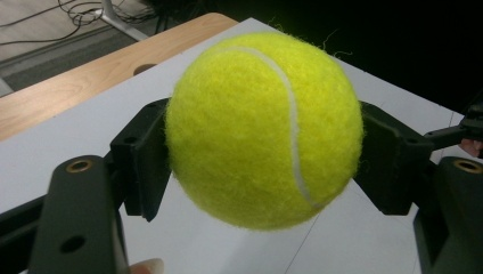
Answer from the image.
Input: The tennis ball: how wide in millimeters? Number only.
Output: 69
